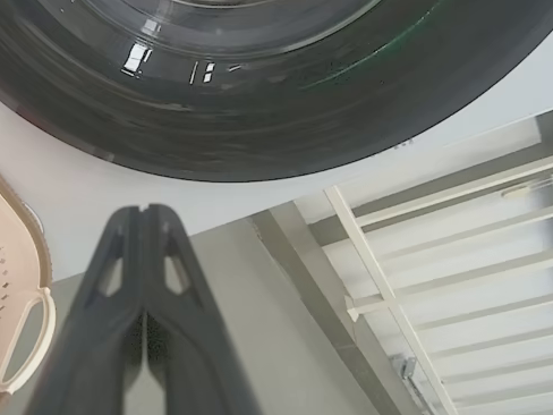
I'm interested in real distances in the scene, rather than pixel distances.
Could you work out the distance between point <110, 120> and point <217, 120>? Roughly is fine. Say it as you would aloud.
nine centimetres

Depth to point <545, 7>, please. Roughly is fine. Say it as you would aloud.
forty centimetres

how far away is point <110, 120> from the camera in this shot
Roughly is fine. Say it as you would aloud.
forty-five centimetres

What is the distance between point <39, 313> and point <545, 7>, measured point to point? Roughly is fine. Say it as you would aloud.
forty-nine centimetres

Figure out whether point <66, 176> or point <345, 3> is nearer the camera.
point <345, 3>

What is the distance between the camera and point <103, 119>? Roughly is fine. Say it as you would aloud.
forty-five centimetres

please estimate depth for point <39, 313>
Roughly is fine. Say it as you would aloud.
fifty-two centimetres

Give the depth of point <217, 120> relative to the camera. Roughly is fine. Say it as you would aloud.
forty-seven centimetres

